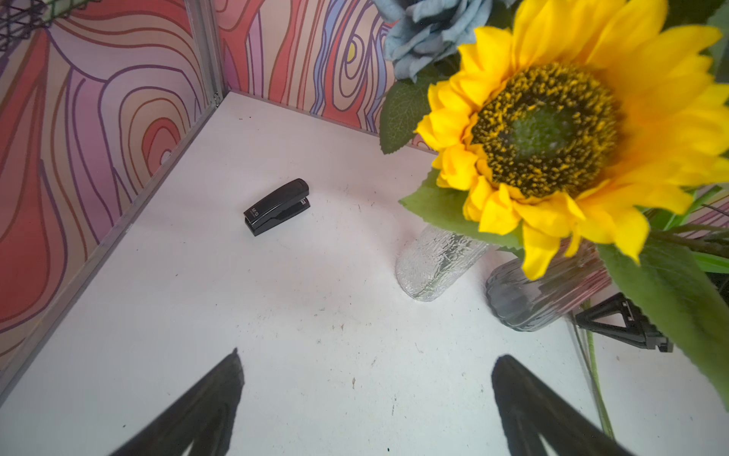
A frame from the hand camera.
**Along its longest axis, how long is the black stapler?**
Approximately 0.101 m.

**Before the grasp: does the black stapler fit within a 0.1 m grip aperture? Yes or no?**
Yes.

